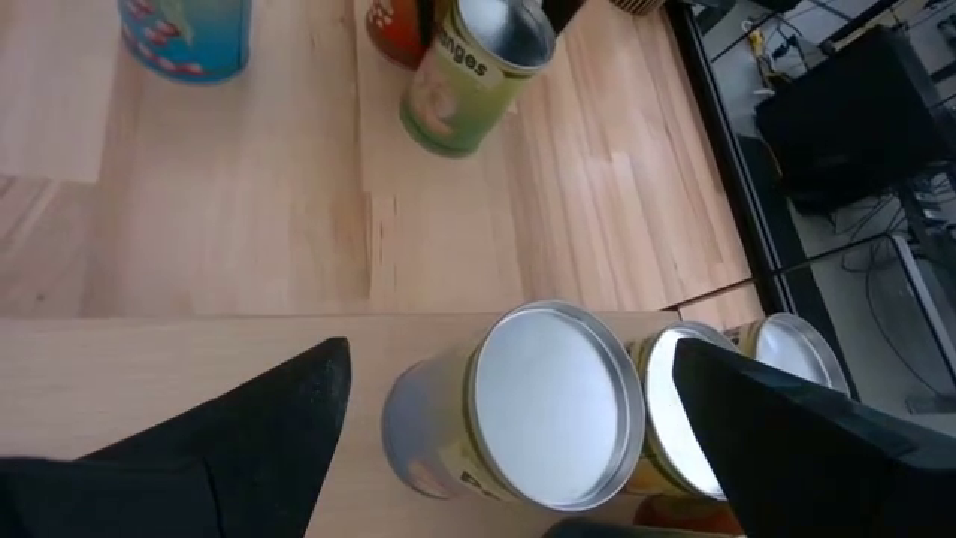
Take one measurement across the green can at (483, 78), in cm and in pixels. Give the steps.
Actual size ≈ 6.1 cm
Endpoints: (434, 38), (511, 100)
Size in pixels = sqrt((511 - 434)^2 + (100 - 38)^2) = 99 px
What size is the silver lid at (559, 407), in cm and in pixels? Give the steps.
Actual size ≈ 6.7 cm
Endpoints: (559, 302), (559, 508)
Size in pixels = 508 - 302 = 206 px
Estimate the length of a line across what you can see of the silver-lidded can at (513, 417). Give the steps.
Actual size ≈ 6.3 cm
Endpoints: (505, 500), (525, 305)
Size in pixels = sqrt((525 - 505)^2 + (500 - 305)^2) = 196 px
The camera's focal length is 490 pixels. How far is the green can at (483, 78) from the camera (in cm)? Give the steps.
Depth = focal length * actual size / size in pixels = 490 * 6.1 / 99 = 30.2 cm
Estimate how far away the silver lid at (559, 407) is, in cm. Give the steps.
Depth = focal length * actual size / size in pixels = 490 * 6.7 / 206 = 15.9 cm
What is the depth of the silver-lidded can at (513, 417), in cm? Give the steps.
Depth = focal length * actual size / size in pixels = 490 * 6.3 / 196 = 15.8 cm
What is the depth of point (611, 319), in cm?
31.6
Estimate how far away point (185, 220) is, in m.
0.260
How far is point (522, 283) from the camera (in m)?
0.348
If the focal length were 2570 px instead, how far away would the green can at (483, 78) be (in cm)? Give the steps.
Depth = focal length * actual size / size in pixels = 2570 * 6.1 / 99 = 158.4 cm
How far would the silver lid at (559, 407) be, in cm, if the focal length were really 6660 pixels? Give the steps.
Depth = focal length * actual size / size in pixels = 6660 * 6.7 / 206 = 216.6 cm
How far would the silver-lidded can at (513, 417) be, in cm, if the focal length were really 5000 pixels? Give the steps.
Depth = focal length * actual size / size in pixels = 5000 * 6.3 / 196 = 160.7 cm
